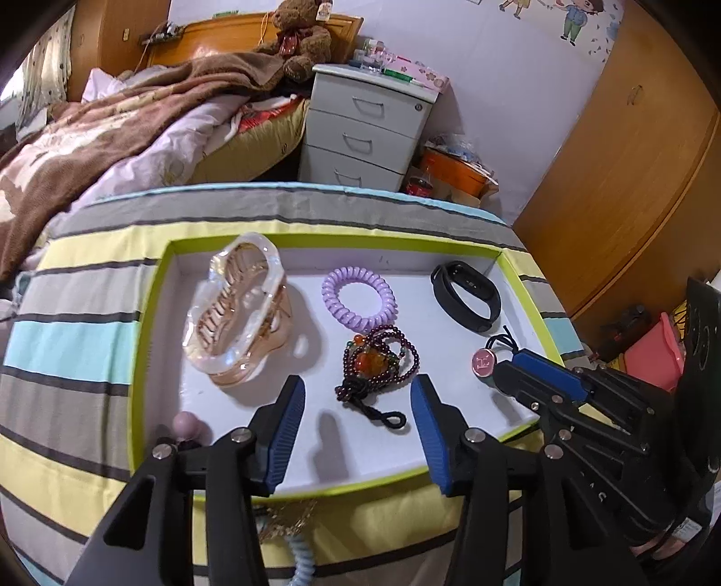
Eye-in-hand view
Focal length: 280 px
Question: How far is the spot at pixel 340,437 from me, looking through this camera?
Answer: about 0.137 m

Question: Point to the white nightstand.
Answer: 370,122

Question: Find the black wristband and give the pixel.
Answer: 455,307

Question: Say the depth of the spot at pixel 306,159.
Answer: about 0.888 m

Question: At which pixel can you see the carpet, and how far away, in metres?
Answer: not found

